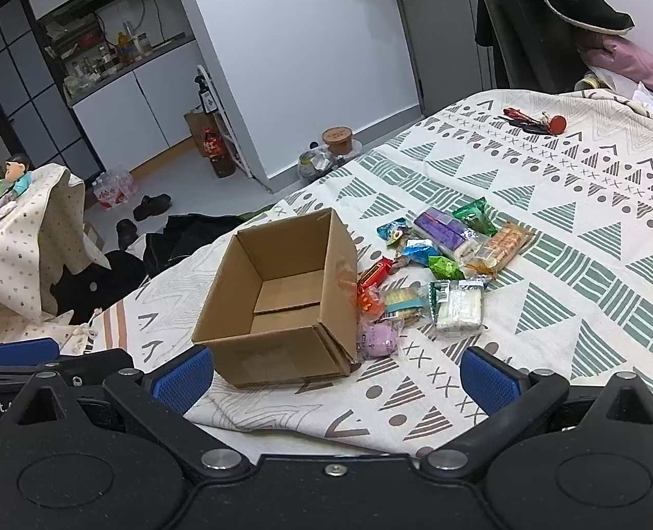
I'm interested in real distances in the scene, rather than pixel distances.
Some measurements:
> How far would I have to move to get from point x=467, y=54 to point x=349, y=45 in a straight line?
531 millimeters
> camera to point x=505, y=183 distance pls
572 millimeters
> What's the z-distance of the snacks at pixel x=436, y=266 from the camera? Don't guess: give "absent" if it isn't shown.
457 millimeters
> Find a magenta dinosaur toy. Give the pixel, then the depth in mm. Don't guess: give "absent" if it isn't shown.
absent
